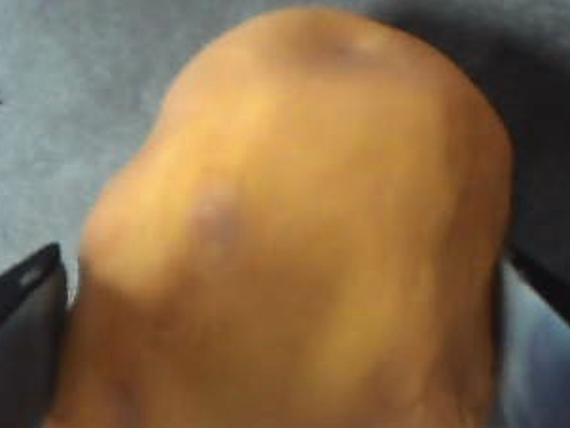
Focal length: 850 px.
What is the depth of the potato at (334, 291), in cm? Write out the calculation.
True size ≈ 5.9 cm
Edge pixels: (80, 273), (499, 304)
Apparent size = √((499 − 80)² + (304 − 273)²) = 420 px
Distance = focal length × true size ÷ apparent size = 850 × 5.9 ÷ 420 = 11.9 cm
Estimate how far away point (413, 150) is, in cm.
11.2
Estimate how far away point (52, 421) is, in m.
0.117
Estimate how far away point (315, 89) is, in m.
0.116
